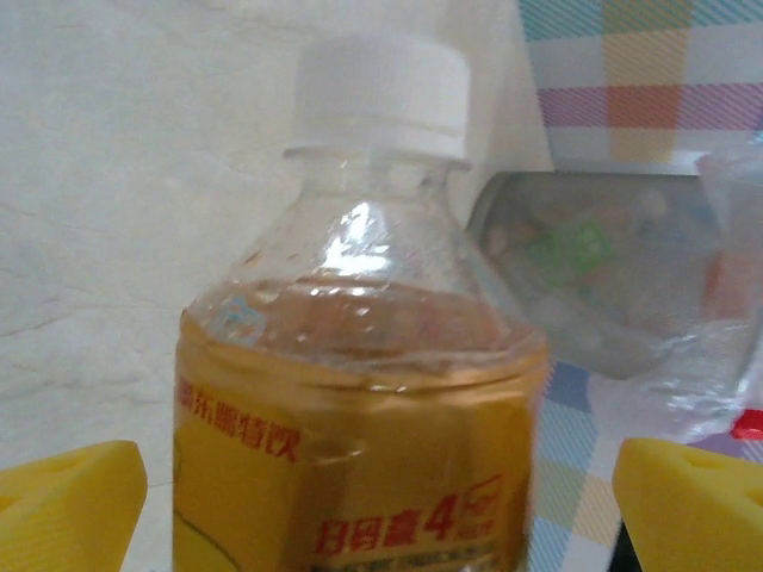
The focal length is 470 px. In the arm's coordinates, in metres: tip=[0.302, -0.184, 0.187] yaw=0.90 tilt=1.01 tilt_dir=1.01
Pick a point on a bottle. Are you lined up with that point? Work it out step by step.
Bottle: at (374, 455)
Where the gripper would land if lowered vertically: (3, 298)
Offset right in the picture ≈ -0.023 m, after correcting for the viewing angle (in raw pixels, the point is right of the landing spot)
Offset up in the picture ≈ 0.025 m, after correcting for the viewing angle (in raw pixels, the point is below the landing spot)
Picture right, in the arm's axes = (cos(yaw), sin(yaw)) = (cos(0.90), sin(0.90)) = (0.622, 0.783)
Picture up, in the arm's axes = (-sin(yaw), cos(yaw)) = (-0.783, 0.622)
Move = offset right · picture right + offset up · picture up = -0.023 · (0.622, 0.783) + 0.025 · (-0.783, 0.622) = (-0.034, -0.002) m
Goal = tip + move = (0.302, -0.184) + (-0.034, -0.002) = (0.268, -0.186) m
Length of the move = √((-0.034)² + (-0.002)²) = 0.034 m
Lined up (within 0.02 m)? 0.034 ≥ 0.02, so no
